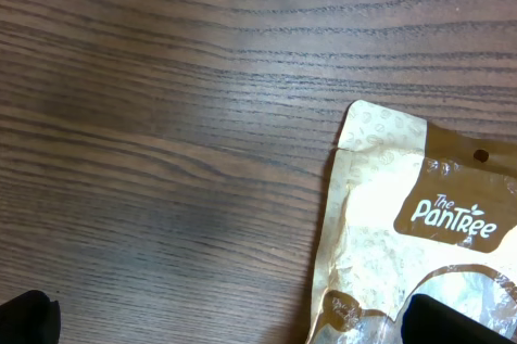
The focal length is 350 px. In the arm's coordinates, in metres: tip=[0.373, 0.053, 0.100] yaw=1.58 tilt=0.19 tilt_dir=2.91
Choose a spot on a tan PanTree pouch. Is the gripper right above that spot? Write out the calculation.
Tan PanTree pouch: pixel (445, 228)
Going straight down, the gripper lands at: (211, 196)
Offset right in the image ≈ 0.131 m
Offset up in the image ≈ -0.014 m
Image right, in the arm's axes = (cos(yaw), sin(yaw)) = (cos(1.58), sin(1.58)) = (-0.009, 1.000)
Image up, in the arm's axes = (-sin(yaw), cos(yaw)) = (-1.000, -0.009)
Move = offset right × image right + offset up × image up = 0.131 × (-0.009, 1.000) + (-0.014) × (-1.000, -0.009) = (0.013, 0.131) m
Goal = tip + move = (0.373, 0.053) + (0.013, 0.131) = (0.386, 0.184) m
Distance to move = √(0.013² + 0.131²) = 0.132 m
Lined up (within 0.02 m)? 0.132 ≥ 0.02, so no
